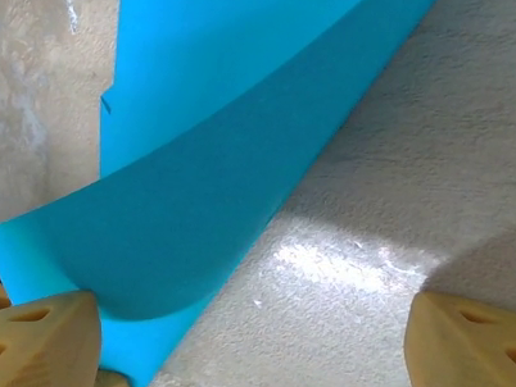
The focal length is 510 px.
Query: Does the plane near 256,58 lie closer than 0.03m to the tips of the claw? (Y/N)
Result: N.
